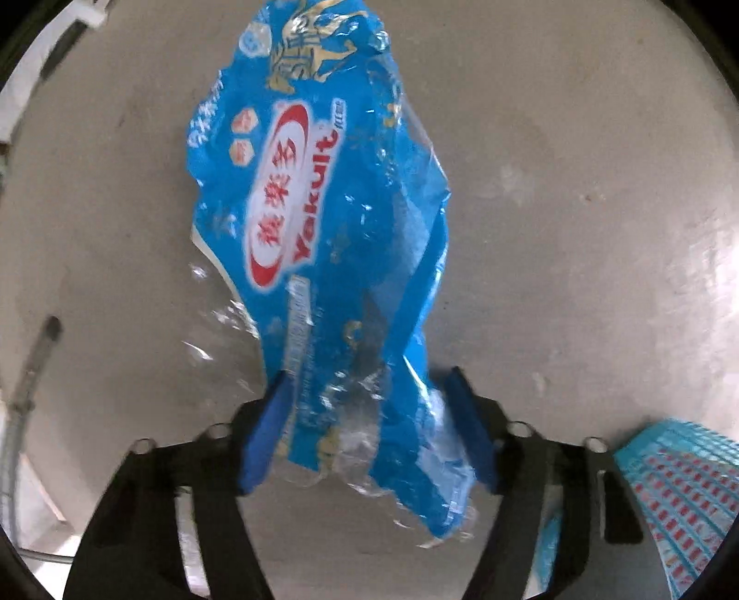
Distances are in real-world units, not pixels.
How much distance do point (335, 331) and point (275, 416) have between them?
0.038 metres

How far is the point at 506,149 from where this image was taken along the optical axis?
10.3 cm

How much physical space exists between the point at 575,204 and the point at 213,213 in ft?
0.515

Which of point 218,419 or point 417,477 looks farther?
point 218,419

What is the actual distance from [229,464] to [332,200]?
0.083m

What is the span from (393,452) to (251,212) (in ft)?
0.315

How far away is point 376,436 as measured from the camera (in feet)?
0.302

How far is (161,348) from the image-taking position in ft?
0.432

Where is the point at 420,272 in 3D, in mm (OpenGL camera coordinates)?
(15, 9, -79)

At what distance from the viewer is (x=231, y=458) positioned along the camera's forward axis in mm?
62

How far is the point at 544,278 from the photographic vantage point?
108mm

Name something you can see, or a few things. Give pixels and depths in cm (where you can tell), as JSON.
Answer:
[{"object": "crumpled blue Yakult wrapper", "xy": [323, 221], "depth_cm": 8.7}, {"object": "blue woven basket", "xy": [683, 489]}]

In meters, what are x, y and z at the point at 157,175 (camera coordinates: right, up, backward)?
(-0.121, 0.075, -0.120)

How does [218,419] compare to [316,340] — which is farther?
[218,419]

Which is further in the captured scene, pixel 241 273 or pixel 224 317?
pixel 224 317

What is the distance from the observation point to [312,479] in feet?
0.414

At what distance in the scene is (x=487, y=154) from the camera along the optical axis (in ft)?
0.344

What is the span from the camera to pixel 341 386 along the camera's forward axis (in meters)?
0.095
